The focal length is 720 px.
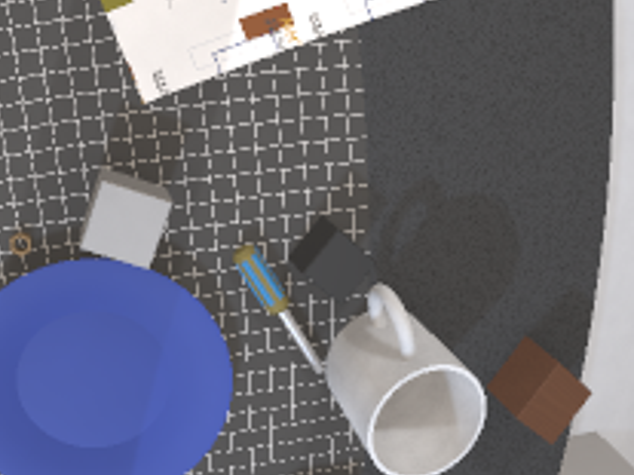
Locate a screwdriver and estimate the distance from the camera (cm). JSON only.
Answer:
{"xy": [271, 295], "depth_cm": 45.4}

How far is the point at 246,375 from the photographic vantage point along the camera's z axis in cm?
48.3

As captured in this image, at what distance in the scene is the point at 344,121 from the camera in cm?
45.4

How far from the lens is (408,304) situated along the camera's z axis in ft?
1.66

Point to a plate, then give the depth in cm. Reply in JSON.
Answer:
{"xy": [93, 381], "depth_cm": 44.8}

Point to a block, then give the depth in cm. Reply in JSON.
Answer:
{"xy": [124, 219], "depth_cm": 38.7}

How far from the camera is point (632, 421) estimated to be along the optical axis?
6.254 ft

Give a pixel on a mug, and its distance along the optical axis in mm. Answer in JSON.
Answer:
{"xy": [421, 409], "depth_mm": 500}
